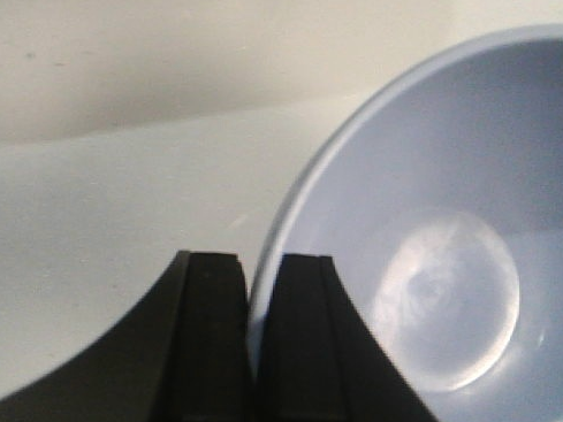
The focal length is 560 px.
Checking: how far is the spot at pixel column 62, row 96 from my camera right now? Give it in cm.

25 cm, roughly.

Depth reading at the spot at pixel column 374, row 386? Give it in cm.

Depth: 8 cm.

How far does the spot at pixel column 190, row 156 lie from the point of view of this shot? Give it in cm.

Somewhere near 25 cm.

